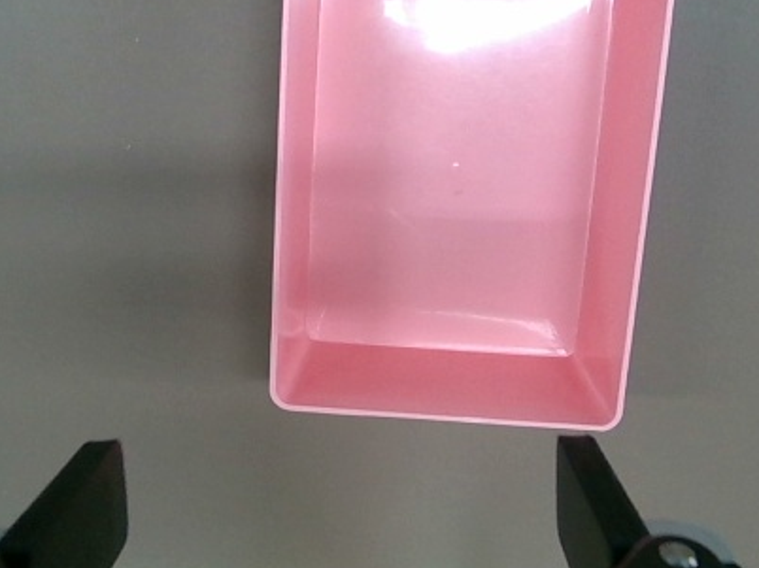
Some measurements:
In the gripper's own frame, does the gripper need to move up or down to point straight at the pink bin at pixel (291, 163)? up
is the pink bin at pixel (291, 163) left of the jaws yes
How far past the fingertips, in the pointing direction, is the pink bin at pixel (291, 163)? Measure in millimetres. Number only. 343
